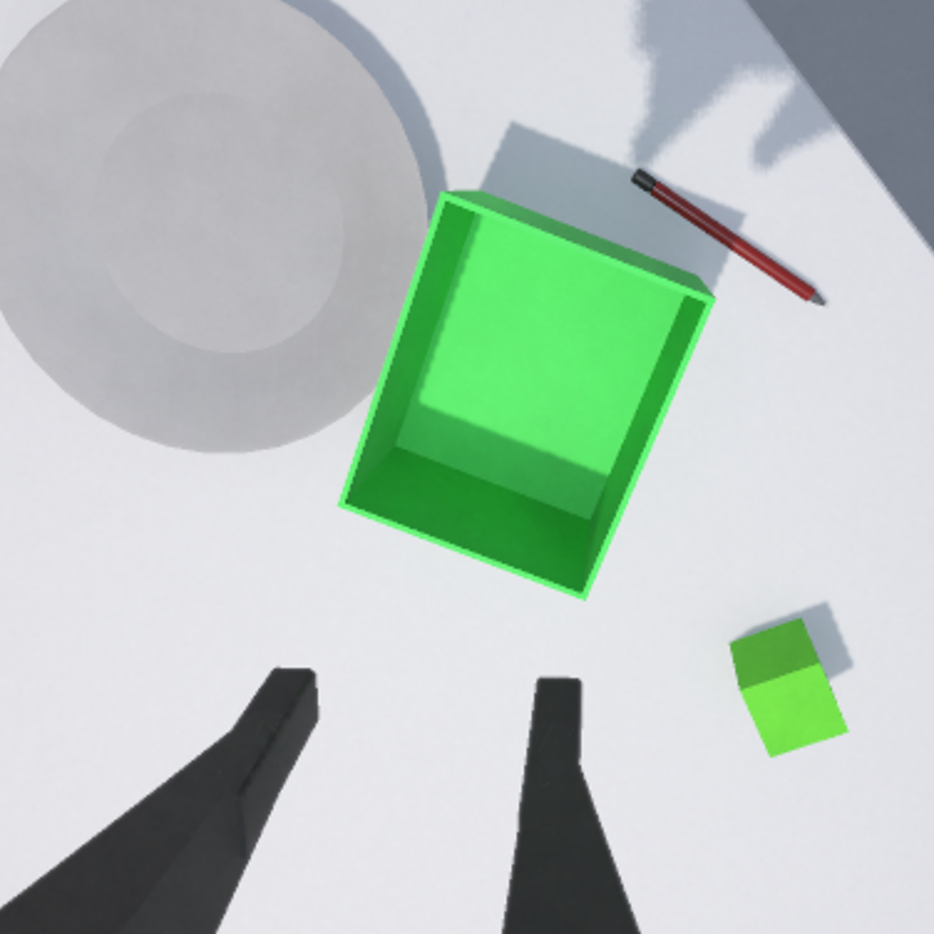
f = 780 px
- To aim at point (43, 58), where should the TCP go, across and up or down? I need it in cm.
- left by 21.9 cm, up by 14.1 cm
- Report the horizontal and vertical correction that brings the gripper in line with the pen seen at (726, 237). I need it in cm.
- right by 8.6 cm, up by 6.3 cm
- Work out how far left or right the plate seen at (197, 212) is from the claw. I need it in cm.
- left by 16.5 cm
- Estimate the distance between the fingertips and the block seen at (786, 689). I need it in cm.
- 28.4 cm
